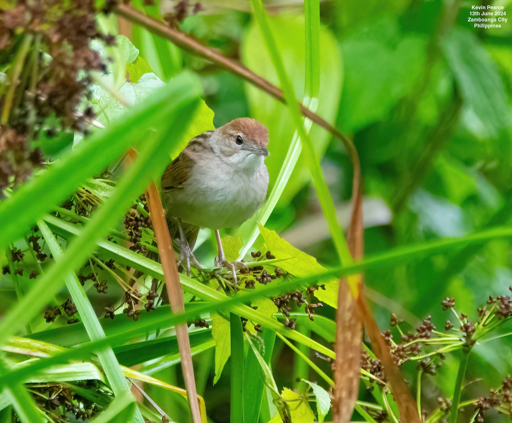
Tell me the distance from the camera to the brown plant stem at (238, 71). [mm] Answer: Around 345 mm
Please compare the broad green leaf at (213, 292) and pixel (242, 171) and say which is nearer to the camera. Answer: The broad green leaf at (213, 292)
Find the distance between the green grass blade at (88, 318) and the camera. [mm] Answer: Around 400 mm
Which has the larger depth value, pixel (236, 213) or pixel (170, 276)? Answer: Pixel (236, 213)
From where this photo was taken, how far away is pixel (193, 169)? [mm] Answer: Around 647 mm
